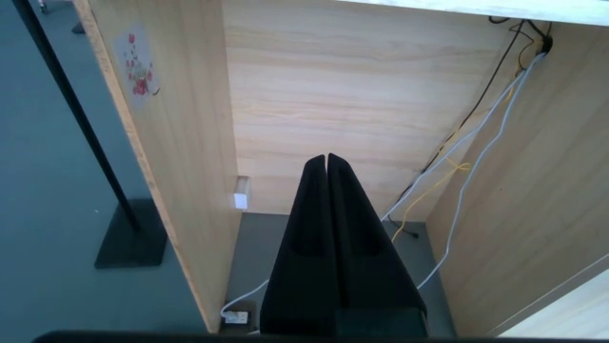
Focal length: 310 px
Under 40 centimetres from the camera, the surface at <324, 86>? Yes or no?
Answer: No
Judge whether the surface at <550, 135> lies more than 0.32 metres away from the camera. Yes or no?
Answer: Yes
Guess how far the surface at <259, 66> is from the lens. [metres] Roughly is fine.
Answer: Estimated at 0.78 metres.
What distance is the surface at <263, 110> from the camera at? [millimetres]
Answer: 877 millimetres from the camera.
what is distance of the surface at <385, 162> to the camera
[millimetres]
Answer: 1009 millimetres or so.
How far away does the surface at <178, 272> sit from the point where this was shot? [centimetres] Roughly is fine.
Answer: I'd say 99 centimetres.
